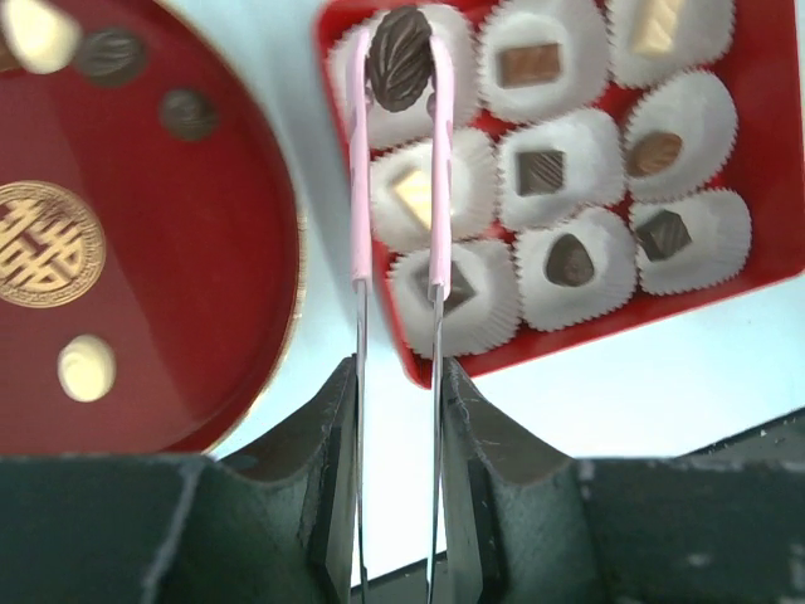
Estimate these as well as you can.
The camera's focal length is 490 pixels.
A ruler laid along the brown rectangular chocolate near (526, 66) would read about 3.8 cm.
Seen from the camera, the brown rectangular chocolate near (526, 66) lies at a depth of 28.4 cm.
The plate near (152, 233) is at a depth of 28.4 cm.
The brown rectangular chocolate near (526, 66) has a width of 2.0 cm.
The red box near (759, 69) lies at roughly 28.1 cm from the camera.
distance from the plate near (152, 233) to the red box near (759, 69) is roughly 36.3 cm
